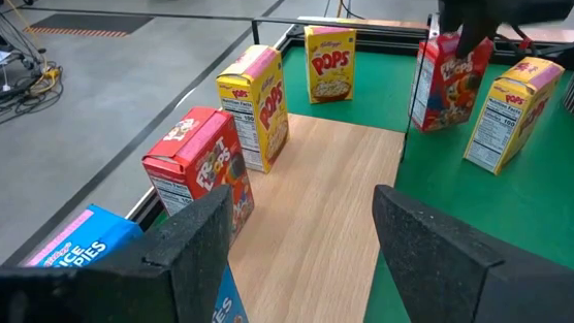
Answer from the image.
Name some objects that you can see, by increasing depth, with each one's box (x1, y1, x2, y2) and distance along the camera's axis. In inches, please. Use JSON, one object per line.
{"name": "blue cereal box", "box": [26, 204, 142, 267], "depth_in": 7.8}
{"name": "red cereal box", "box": [142, 107, 254, 241], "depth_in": 10.0}
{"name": "wooden board", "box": [229, 115, 404, 323], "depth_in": 12.3}
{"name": "yellow cereal box", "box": [217, 45, 289, 172], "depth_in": 12.7}
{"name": "yellow cereal box", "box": [465, 58, 564, 174], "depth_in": 14.4}
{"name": "red cereal box", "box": [409, 33, 492, 131], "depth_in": 17.0}
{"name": "yellow cereal box", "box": [305, 26, 356, 103], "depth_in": 20.1}
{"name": "black striped floor mat", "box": [26, 13, 153, 37], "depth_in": 148.0}

